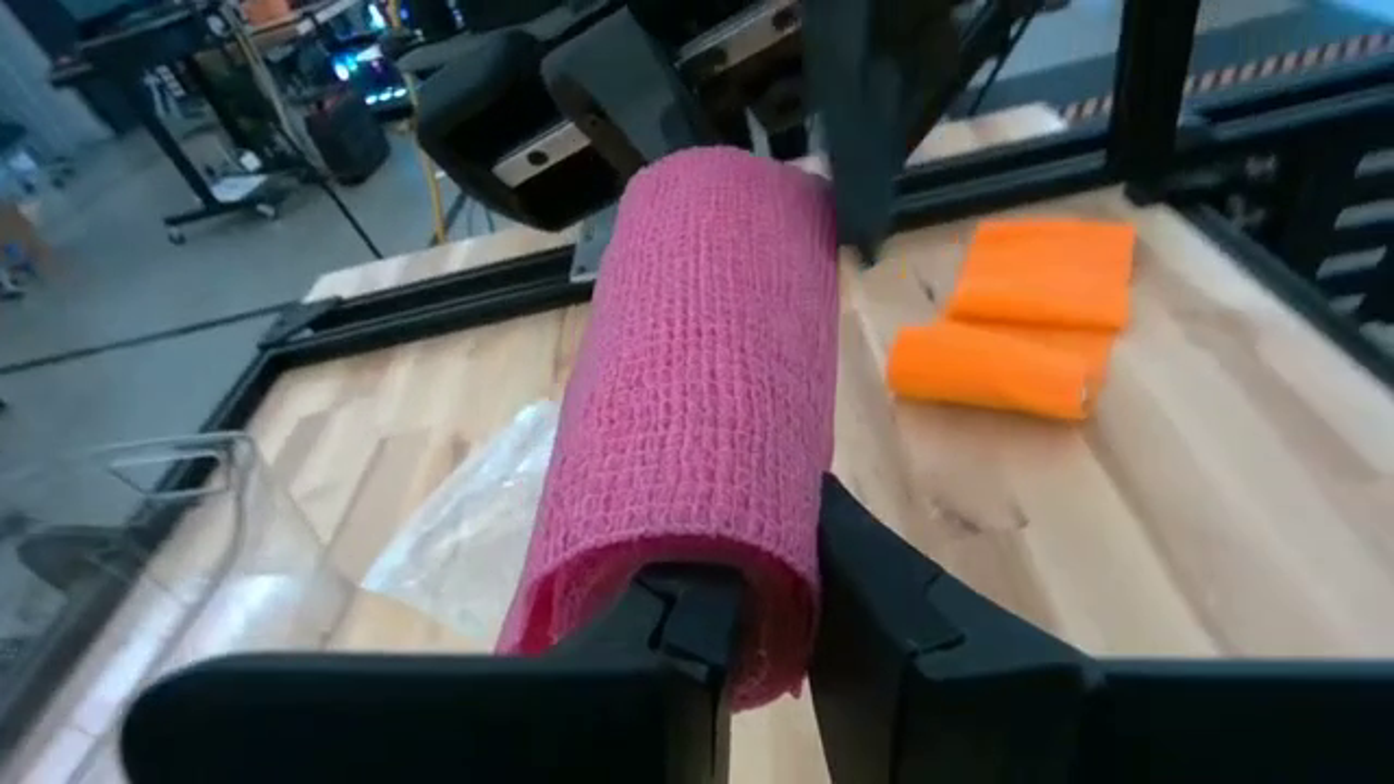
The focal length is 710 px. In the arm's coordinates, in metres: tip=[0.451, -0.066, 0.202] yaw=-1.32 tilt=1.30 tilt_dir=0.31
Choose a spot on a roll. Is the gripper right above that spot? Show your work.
Roll: at (708, 373)
Going straight down, the gripper lands at: (767, 522)
Gap right in the image: about -0.003 m
Gap up in the image: about 0.001 m
Image right, in the arm's axes = (cos(yaw), sin(yaw)) = (cos(-1.32), sin(-1.32)) = (0.248, -0.969)
Image up, in the arm's axes = (-sin(yaw), cos(yaw)) = (0.969, 0.248)
Move = gap right * image right + gap up * image up = -0.003 * (0.248, -0.969) + 0.001 * (0.969, 0.248) = (0.000, 0.003) m
Goal = tip + move = (0.451, -0.066) + (0.000, 0.003) = (0.451, -0.063) m
Length of the move = sqrt(0.000^2 + 0.003^2) = 0.003 m
Lined up (within 0.02 m)? 0.003 < 0.02, so yes
